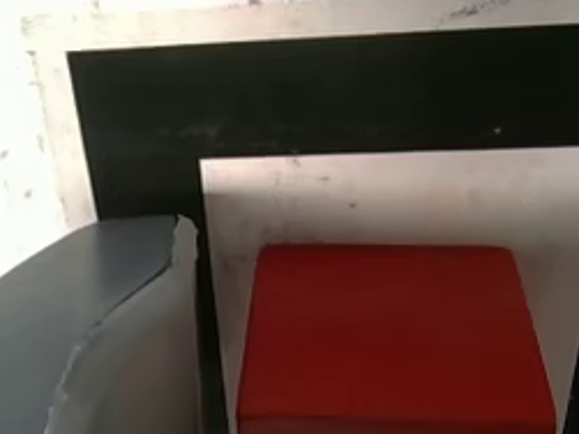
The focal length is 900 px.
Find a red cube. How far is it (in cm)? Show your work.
Position in the image: (393, 395)
Opposite edges: (238, 414), (554, 419)
Span in pixels = sqrt((554 - 238)^2 + (419 - 414)^2) = 316 px
Actual span: about 3.9 cm
Distance from the camera = focal length * actual span / span in pixels = 900 * 3.9 / 316 = 11.1 cm
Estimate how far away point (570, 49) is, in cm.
12.3
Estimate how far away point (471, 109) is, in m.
0.129
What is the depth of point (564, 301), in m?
0.147
